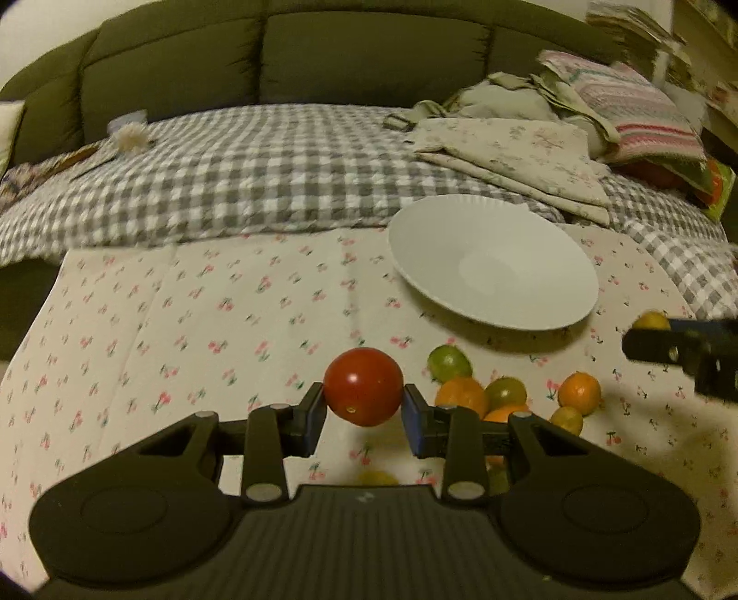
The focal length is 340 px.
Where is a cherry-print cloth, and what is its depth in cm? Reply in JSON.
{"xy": [207, 323], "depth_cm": 28.2}
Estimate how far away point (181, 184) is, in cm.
36.2
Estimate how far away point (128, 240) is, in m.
0.351
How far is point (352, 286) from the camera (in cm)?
31.7
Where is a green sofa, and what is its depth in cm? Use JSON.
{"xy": [286, 60], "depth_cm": 67.4}
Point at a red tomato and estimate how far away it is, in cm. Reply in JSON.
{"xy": [362, 385], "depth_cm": 13.6}
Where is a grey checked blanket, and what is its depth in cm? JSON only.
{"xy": [258, 175], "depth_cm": 37.4}
